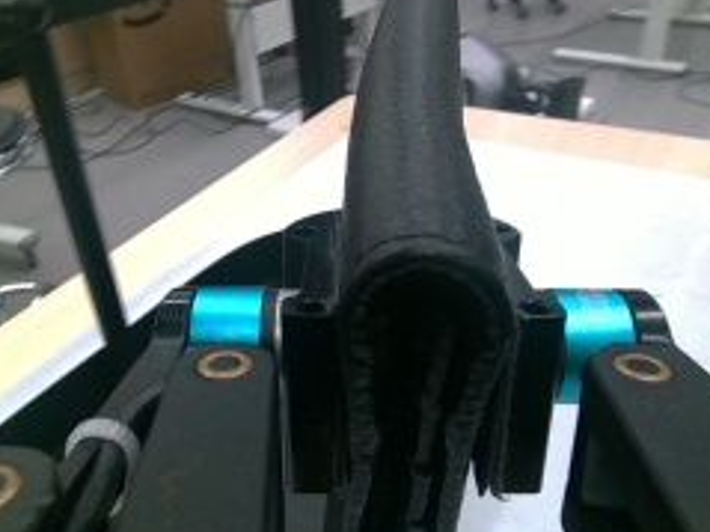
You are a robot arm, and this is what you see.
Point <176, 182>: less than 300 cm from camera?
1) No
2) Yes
2) Yes

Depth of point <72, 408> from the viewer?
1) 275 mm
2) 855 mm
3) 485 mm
1) 275 mm

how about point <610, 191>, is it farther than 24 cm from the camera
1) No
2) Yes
2) Yes

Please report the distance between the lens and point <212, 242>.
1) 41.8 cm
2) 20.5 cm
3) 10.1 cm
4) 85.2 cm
1) 41.8 cm

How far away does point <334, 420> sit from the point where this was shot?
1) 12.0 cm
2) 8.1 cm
2) 8.1 cm

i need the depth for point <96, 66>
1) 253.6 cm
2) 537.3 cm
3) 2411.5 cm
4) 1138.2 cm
1) 253.6 cm

